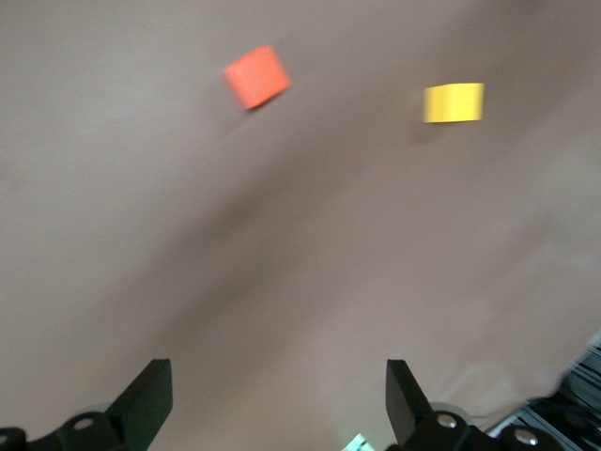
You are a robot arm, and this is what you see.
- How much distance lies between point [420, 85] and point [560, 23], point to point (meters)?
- I get 0.272 meters.
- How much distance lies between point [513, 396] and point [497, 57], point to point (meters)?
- I get 0.670 meters.
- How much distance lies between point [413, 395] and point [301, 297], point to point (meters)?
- I get 0.424 meters.
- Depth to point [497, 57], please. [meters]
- Roughly 0.549 meters from the viewpoint.
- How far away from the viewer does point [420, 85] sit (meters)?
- The camera is 0.520 meters from point [420, 85].
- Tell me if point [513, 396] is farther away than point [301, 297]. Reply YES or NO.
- YES
